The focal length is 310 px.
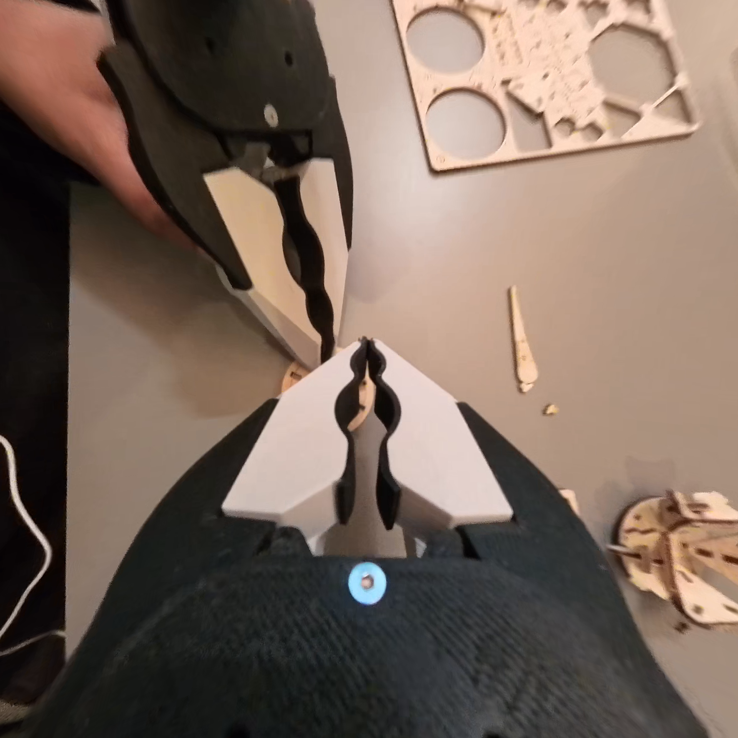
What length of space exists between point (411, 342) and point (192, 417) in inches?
5.26

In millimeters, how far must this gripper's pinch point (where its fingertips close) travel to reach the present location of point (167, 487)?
138

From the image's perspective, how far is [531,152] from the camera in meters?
0.203

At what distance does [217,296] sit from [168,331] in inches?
1.34

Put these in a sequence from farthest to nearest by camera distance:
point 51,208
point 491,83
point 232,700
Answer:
point 491,83 → point 51,208 → point 232,700

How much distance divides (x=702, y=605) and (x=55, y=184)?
41.7cm

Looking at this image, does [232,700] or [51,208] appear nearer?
[232,700]

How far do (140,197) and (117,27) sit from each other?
4.9 cm

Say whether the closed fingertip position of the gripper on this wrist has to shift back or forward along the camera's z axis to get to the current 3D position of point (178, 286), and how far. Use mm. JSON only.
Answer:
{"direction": "forward", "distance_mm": 30}

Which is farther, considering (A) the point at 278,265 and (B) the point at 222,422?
(B) the point at 222,422

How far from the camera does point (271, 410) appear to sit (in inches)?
3.57

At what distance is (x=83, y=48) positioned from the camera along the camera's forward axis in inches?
4.45

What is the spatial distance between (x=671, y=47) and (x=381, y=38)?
0.656 ft

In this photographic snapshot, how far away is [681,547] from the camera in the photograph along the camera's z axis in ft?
0.569

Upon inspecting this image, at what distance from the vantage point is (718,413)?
0.625 feet

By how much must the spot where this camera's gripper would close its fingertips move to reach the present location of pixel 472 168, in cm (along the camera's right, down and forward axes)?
(6.7, -11.5, 4.7)

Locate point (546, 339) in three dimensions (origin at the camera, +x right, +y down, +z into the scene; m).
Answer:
(0.109, -0.018, 0.191)

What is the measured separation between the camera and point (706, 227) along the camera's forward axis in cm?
20.4

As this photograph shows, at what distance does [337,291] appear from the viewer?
0.512 feet

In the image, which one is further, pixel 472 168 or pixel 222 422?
pixel 472 168

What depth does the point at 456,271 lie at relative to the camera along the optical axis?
193 millimetres

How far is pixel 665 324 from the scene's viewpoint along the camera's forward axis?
0.640ft

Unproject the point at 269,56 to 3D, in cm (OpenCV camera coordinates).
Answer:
(-3.5, -10.9, 10.8)

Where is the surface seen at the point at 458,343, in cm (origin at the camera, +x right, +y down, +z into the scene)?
(5.4, -1.6, 18.8)

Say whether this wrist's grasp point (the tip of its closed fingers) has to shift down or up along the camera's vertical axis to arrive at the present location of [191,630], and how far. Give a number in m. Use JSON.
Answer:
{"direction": "down", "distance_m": 0.052}

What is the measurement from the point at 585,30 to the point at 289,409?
321 mm

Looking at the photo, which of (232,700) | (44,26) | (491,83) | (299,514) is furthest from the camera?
(491,83)
